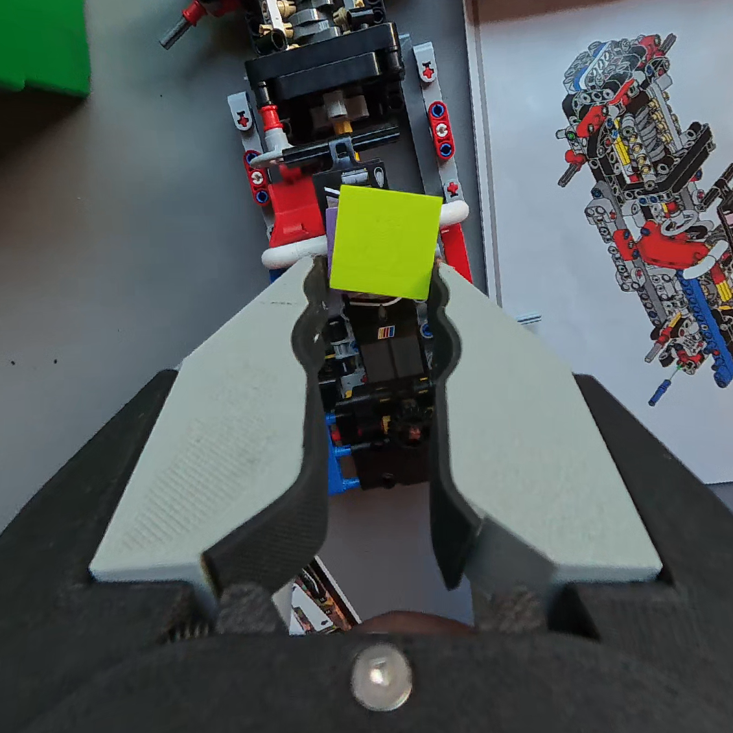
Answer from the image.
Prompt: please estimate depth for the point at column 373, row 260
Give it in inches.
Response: 5.2

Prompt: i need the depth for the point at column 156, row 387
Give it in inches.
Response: 3.6

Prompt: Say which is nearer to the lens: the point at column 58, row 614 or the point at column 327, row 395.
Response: point at column 58, row 614

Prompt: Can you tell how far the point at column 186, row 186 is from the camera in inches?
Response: 9.4

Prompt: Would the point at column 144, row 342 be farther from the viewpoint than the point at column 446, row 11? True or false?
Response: true

